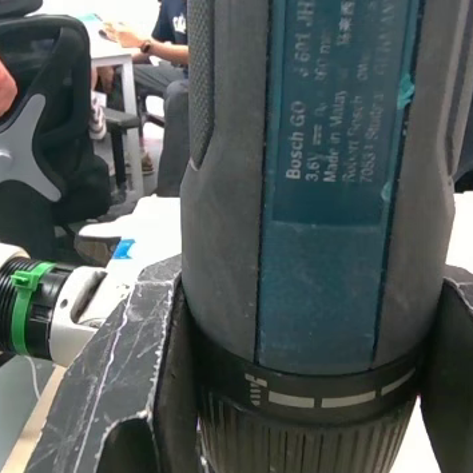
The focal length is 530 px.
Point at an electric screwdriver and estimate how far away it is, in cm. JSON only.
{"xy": [338, 3], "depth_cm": 5.5}
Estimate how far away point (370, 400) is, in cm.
7.3
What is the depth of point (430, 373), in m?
0.078
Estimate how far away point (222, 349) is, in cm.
7.1
